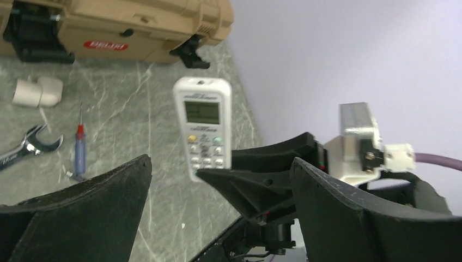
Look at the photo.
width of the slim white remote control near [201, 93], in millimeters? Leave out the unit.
47
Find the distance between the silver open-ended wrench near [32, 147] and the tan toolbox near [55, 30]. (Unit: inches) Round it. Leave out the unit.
7
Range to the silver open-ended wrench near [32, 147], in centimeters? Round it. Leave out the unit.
36
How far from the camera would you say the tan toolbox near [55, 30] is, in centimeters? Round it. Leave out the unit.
31
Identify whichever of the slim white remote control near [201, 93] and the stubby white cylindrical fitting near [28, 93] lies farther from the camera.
stubby white cylindrical fitting
